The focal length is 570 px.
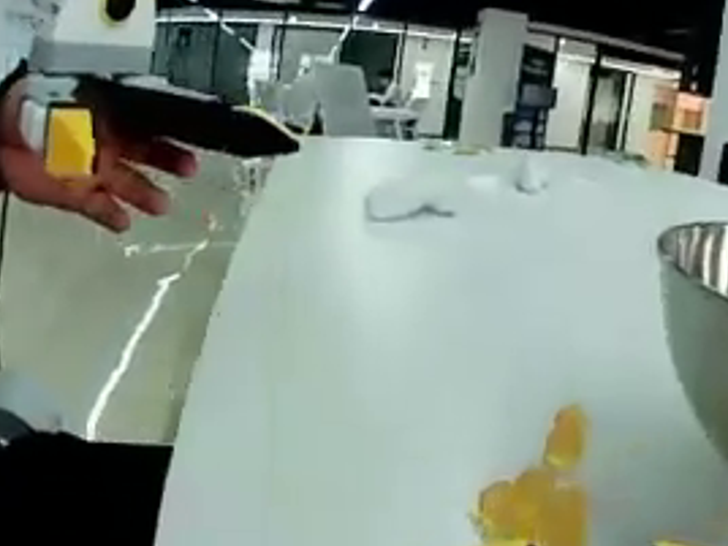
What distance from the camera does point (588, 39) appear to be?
5.51m

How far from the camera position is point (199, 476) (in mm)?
197

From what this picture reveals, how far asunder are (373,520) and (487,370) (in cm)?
12.5

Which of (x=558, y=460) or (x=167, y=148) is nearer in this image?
(x=558, y=460)

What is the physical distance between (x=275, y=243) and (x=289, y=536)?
1.194 ft

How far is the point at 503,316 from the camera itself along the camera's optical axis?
1.158ft

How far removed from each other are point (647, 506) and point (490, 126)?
629.4 centimetres

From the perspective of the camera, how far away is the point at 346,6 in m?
6.48

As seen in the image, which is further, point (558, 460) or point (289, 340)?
point (289, 340)

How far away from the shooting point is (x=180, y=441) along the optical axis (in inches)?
8.60

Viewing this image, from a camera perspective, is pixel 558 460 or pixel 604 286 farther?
pixel 604 286

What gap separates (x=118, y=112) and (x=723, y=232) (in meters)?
0.34

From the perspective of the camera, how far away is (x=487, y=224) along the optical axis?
618 mm

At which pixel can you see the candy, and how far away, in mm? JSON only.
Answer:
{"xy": [539, 493], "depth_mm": 183}

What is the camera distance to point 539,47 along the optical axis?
580.4 centimetres

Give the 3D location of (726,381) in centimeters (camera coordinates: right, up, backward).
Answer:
(9.2, -2.9, -12.4)

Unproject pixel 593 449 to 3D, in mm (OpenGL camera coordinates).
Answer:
(88, -72, -208)

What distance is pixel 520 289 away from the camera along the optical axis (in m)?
0.41
